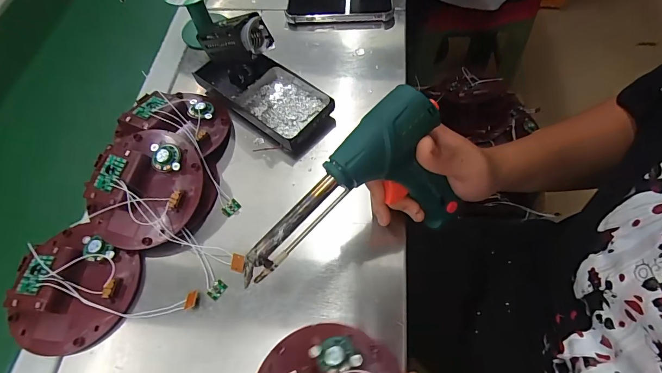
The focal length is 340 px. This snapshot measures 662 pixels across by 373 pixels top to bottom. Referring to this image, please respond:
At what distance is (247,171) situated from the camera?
52.2 cm

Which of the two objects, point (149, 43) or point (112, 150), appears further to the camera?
point (149, 43)

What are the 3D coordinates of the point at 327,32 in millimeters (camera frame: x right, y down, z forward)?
(-5, -217, 485)

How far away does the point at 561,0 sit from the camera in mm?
1539

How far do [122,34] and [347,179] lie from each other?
63.8 centimetres

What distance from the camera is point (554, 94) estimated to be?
185.4 centimetres

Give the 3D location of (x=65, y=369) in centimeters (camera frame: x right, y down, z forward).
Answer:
(-23.1, 15.9, 29.8)

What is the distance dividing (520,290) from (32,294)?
0.483 meters

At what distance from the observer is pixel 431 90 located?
2.739 feet

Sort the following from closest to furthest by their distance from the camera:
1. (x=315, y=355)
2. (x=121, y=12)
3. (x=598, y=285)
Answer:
(x=598, y=285), (x=315, y=355), (x=121, y=12)

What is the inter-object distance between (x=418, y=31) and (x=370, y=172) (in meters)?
0.819

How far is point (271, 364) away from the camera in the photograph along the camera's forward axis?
11.07 inches

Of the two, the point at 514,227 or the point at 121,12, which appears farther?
the point at 121,12

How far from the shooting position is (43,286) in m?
0.311

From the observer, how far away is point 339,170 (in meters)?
0.240

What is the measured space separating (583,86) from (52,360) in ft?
7.755

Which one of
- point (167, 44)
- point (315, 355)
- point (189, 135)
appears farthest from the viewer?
point (167, 44)

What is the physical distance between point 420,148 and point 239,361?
0.769 ft

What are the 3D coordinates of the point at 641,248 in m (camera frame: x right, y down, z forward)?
(0.190, 0.038, 0.210)

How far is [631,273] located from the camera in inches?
8.31

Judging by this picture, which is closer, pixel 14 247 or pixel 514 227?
pixel 514 227

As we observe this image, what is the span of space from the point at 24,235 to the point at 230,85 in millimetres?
555

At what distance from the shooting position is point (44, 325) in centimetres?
31.0
